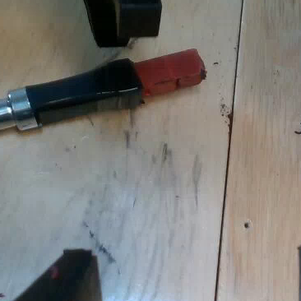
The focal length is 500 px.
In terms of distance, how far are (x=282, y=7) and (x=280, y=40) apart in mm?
35

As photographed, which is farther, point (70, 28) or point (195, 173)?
point (70, 28)

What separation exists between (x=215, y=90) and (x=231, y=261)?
128 mm

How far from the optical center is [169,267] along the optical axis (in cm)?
30.1

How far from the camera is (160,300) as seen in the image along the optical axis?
0.954 feet

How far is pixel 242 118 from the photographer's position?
0.36 metres

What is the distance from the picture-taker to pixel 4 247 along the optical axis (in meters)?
0.30

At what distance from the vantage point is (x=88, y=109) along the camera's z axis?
33.4cm

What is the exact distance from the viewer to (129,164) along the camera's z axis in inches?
13.01

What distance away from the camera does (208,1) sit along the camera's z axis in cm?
40.4

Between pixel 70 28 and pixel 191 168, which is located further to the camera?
pixel 70 28

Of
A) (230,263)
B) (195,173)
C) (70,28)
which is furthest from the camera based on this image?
(70,28)

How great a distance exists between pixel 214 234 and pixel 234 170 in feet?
0.16

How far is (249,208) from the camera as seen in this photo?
0.32 meters

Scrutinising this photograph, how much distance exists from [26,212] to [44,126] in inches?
2.40

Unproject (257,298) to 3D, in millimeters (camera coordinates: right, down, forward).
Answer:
(65, 90, 296)

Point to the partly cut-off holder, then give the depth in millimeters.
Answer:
[74, 97], 322 millimeters

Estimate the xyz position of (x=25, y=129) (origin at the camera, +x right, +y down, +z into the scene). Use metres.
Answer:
(-0.080, -0.013, 0.330)
